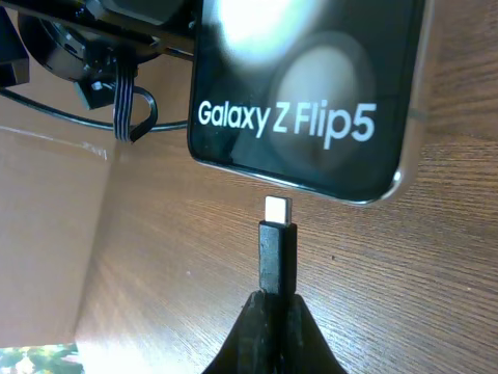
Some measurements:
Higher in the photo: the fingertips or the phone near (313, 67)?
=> the phone near (313, 67)
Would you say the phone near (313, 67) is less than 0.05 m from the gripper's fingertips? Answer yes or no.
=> no
